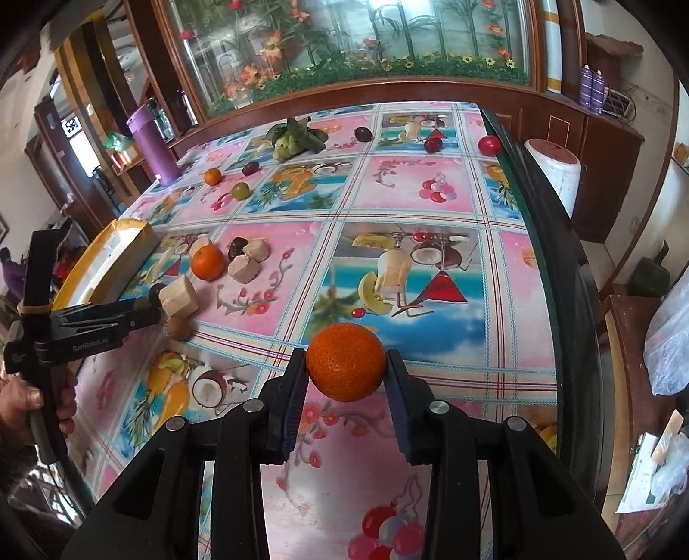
> which one closer to camera, the surface at (286, 363) or the surface at (396, 137)?
the surface at (286, 363)
> Give me the range from the camera to the surface at (425, 306).
17.5 cm
> Distance of the surface at (133, 305) from the lens?
21.7 cm
> Along the viewing direction, how far away is the surface at (323, 453)?
12.9 cm
> Between the surface at (336, 515) and the surface at (479, 286), which is at greater depth?
the surface at (479, 286)
